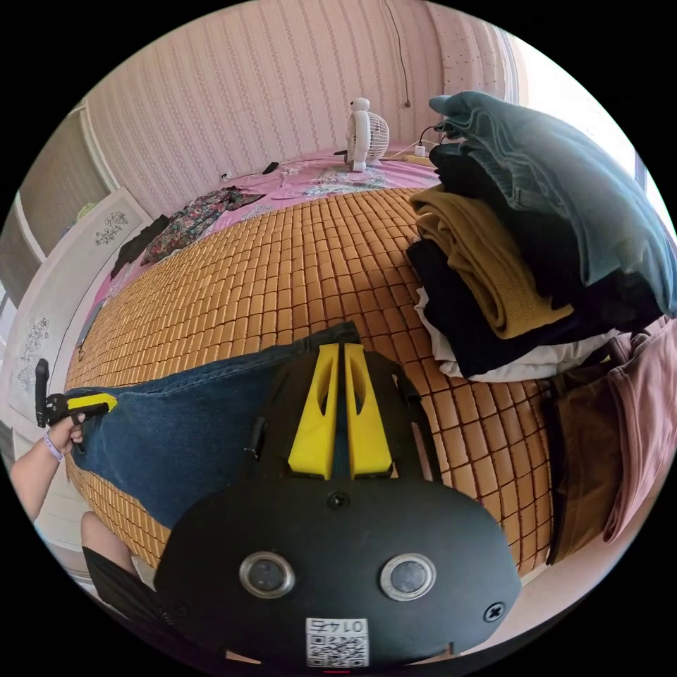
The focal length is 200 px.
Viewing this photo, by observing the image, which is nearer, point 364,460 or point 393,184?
point 364,460

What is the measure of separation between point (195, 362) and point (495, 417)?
1.314 ft

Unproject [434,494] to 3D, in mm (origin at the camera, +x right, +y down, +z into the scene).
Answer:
(27, 42, 43)

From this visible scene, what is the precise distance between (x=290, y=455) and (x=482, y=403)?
0.20 m

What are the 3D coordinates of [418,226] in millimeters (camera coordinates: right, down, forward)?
(112, -170, 239)

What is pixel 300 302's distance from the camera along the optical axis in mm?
274

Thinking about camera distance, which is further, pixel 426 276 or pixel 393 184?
pixel 393 184

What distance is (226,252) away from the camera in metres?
0.40

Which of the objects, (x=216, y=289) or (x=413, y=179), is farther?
(x=413, y=179)

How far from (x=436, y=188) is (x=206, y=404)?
1.307ft

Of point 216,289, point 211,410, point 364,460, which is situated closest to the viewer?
point 364,460

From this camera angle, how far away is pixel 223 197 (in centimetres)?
60.3

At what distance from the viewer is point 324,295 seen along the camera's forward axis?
274 millimetres

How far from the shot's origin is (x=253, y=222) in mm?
462

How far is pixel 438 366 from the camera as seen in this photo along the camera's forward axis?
197 mm

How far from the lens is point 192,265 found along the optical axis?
1.354ft

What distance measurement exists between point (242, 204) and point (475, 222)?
2.479ft

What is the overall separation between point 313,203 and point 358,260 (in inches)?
12.20

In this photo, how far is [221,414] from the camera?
20.2 cm

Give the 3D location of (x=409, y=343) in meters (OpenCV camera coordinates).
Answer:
(0.079, -0.003, 0.216)

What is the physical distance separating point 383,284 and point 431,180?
0.60 m

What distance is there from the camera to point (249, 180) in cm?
79.6

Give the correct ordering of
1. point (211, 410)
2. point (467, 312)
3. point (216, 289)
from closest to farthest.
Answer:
point (467, 312), point (211, 410), point (216, 289)
